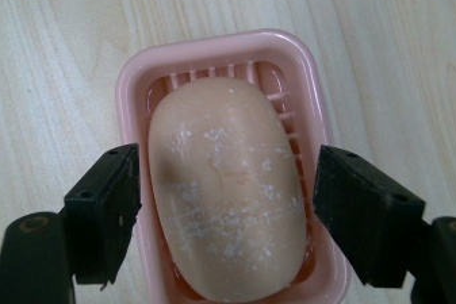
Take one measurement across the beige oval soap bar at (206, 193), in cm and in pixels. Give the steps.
Actual size ≈ 5.6 cm
Opposite edges: (157, 204), (296, 175)
Size in pixels = √((296 - 157)² + (204 - 175)²) = 142 px
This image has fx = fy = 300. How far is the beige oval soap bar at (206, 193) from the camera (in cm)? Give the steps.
Depth = focal length × actual size / size in pixels = 300 × 5.6 / 142 = 11.8 cm
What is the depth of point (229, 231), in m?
0.11
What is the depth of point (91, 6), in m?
0.16
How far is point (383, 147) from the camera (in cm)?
15.5
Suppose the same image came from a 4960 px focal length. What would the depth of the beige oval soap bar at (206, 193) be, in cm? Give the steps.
Depth = focal length × actual size / size in pixels = 4960 × 5.6 / 142 = 195.6 cm
